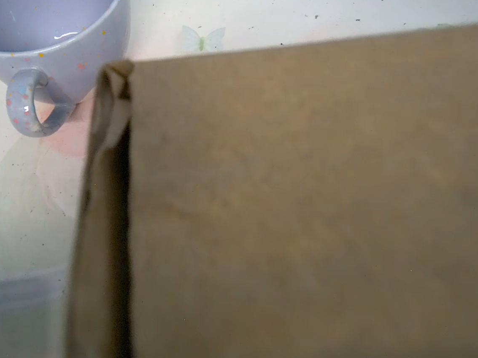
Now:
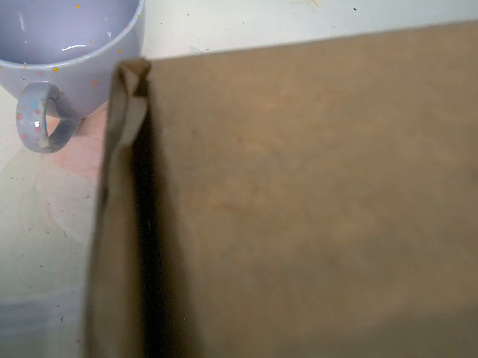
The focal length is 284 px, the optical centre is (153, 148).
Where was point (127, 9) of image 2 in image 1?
out of view
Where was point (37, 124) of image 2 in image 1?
[27, 109]
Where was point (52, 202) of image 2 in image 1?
[51, 184]
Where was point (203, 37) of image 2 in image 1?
[195, 16]
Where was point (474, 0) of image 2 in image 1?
out of view
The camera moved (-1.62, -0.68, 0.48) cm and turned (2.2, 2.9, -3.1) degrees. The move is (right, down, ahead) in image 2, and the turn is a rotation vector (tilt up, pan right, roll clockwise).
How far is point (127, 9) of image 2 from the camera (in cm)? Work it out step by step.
Match in image 1: out of view, so can't triangulate
Depth: about 21.5 cm
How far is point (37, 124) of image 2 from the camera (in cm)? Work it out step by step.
Match in image 1: (27, 109)
Lens distortion: small
With the camera's turn undone = (27, 109) rotated by (-2.2, -2.9, 3.1) degrees = (12, 112)
Disparity in x = 12 - 37 = -25 px
Pixels from centre = 12 - 153 = -141 px
Depth = (focal length * move right - pixels from centre * move ahead) / disparity = (284 * (-1.62) - (-141) * 0.48) / (-25) = (-460.08 - (-67.68)) / (-25) = -392.4 / (-25) = 15.7 cm
